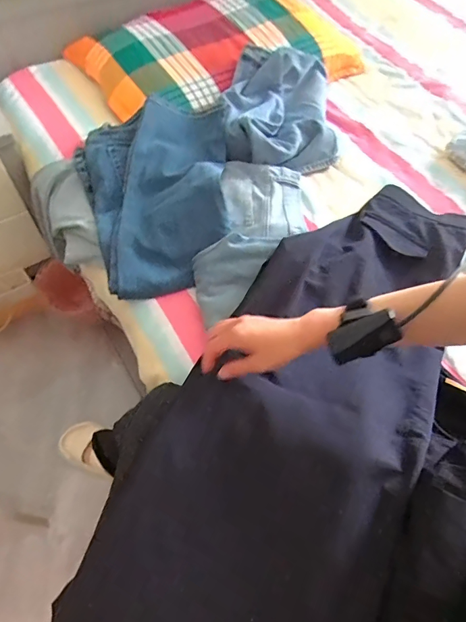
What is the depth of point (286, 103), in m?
0.82
